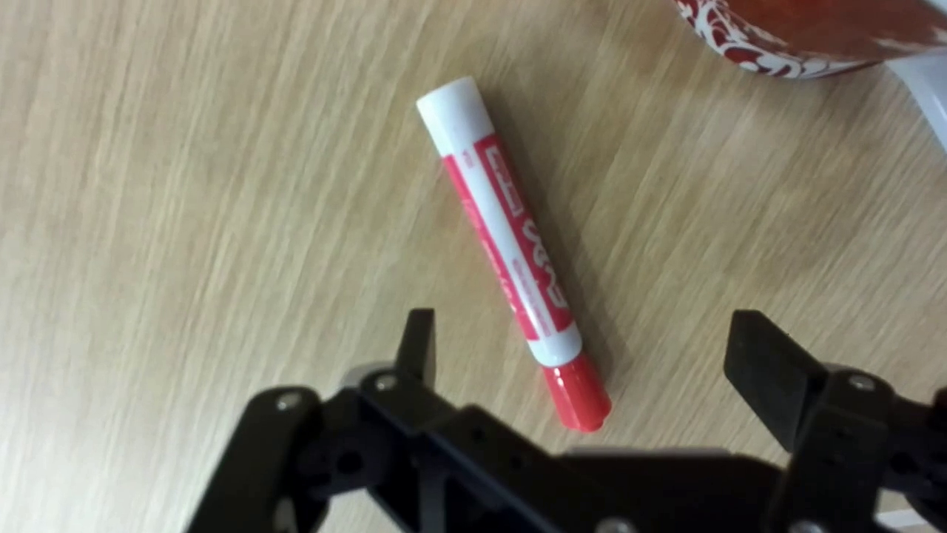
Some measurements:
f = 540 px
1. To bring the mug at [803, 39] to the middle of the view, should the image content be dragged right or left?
left
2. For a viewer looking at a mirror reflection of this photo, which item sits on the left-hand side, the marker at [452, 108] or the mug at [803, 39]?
the mug
